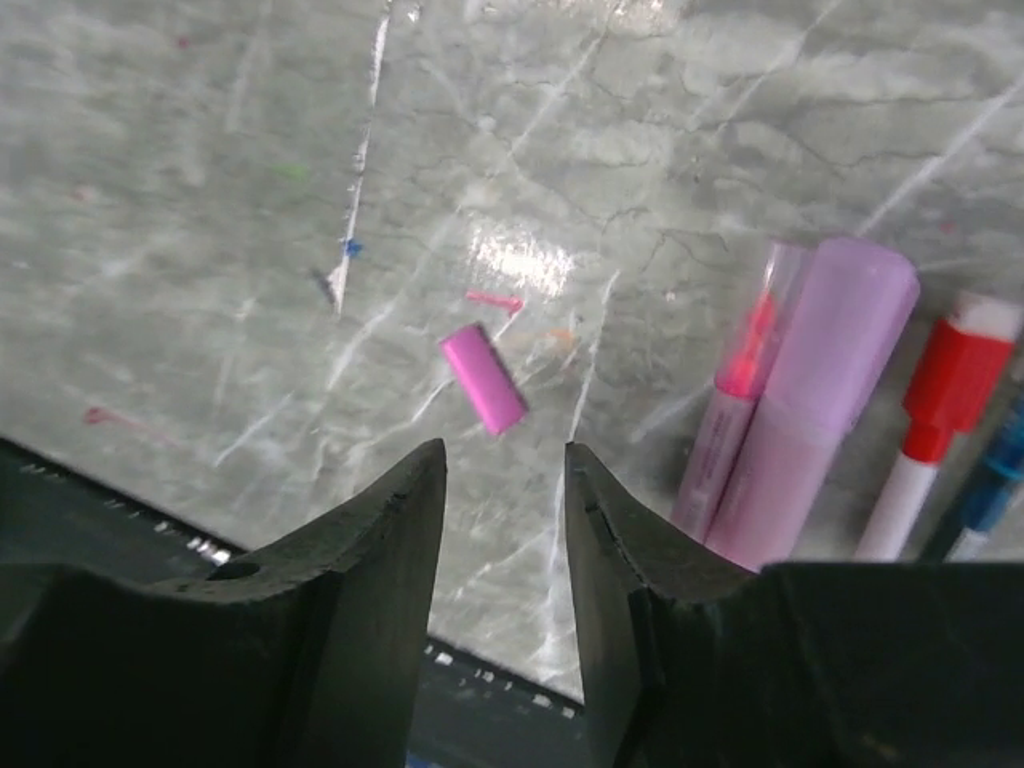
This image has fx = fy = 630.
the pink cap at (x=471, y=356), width 1.2 centimeters
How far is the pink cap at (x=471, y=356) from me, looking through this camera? 17.9 centimeters
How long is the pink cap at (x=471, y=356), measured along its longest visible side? 3.1 centimeters
